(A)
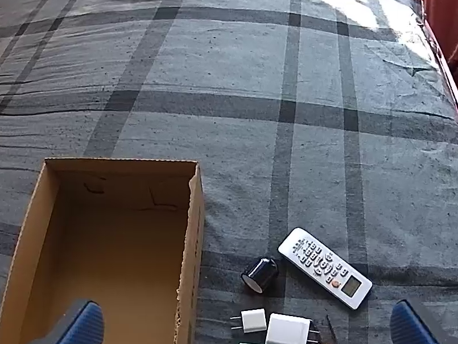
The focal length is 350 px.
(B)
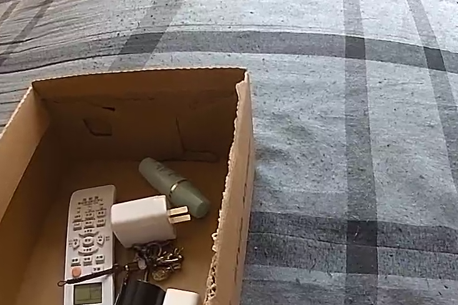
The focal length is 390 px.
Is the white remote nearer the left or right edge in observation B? left
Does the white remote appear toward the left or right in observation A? right
